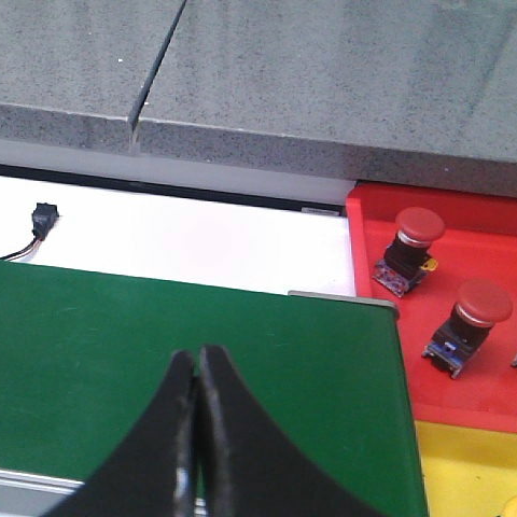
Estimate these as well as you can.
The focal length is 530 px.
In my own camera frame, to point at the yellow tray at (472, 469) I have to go down.
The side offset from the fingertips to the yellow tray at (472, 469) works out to 18.7cm to the right.
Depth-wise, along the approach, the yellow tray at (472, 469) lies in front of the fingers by 19.4cm.
